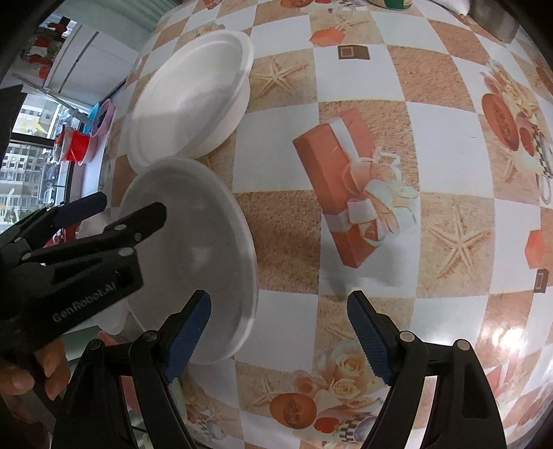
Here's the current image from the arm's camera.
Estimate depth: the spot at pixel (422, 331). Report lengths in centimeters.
approx. 10.8 centimeters
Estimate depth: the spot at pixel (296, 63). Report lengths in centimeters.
approx. 13.3 centimeters
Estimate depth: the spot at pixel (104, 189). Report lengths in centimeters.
approx. 20.6 centimeters
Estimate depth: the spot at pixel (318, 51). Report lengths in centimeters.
approx. 12.5 centimeters
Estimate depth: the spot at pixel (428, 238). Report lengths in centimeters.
approx. 10.9 centimeters
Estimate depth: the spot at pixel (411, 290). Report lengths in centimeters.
approx. 11.3 centimeters
